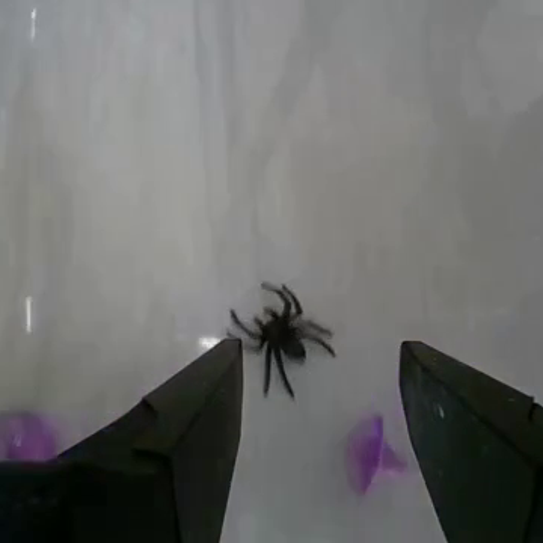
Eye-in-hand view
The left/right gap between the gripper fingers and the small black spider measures 1.0 cm left.
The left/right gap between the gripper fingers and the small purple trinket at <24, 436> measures 7.8 cm left.
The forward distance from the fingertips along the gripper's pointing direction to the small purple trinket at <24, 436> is 1.1 cm.
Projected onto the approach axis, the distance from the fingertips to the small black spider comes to 4.2 cm.
